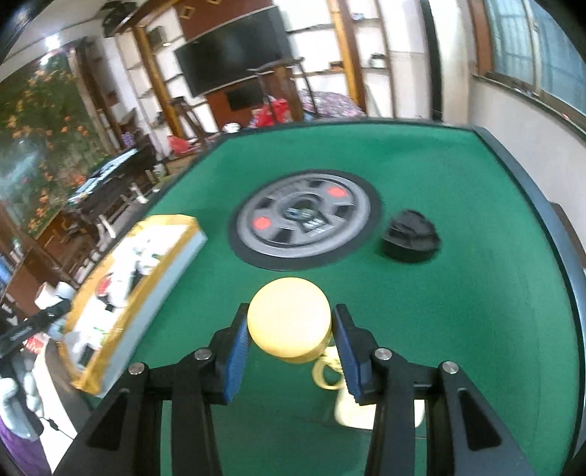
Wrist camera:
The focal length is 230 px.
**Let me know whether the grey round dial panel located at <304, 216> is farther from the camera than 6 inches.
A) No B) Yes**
B

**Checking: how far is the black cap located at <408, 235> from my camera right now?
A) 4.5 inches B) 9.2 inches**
B

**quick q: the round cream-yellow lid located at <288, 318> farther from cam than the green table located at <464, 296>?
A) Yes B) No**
B

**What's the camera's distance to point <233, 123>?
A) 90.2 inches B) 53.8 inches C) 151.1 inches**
A

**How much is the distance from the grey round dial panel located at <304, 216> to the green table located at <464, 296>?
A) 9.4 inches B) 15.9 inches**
A

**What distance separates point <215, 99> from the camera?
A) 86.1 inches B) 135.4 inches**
A

